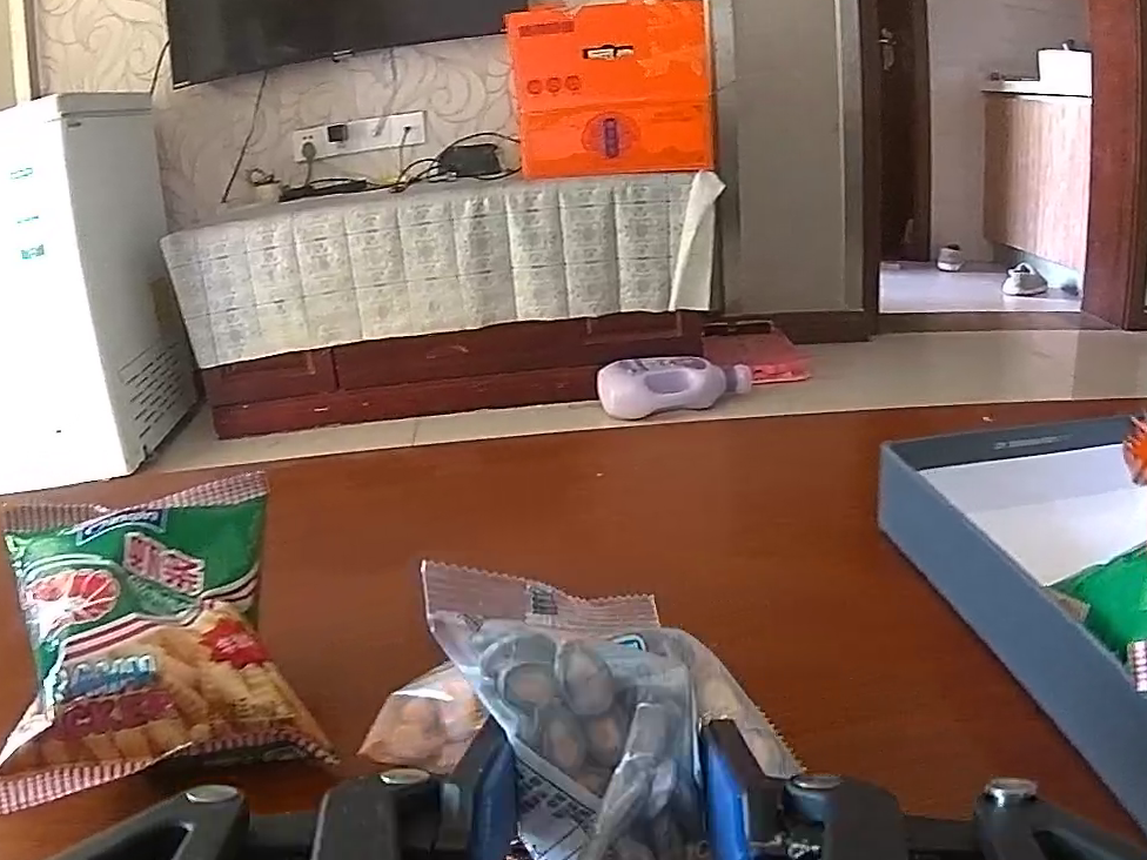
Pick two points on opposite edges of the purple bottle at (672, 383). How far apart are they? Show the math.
Physical size: about 34.9 cm
Opposite edges: (598, 394), (750, 372)
Size in pixels = sqrt((750 - 598)^2 + (394 - 372)^2) = 154 px
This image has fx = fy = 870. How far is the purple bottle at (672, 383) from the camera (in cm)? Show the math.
Depth = focal length * physical size / size in pixels = 870 * 34.9 / 154 = 197.2 cm
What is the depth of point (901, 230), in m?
3.53
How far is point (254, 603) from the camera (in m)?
0.31
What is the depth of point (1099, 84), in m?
2.25
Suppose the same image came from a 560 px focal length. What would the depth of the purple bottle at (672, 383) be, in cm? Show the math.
Depth = focal length * physical size / size in pixels = 560 * 34.9 / 154 = 126.9 cm
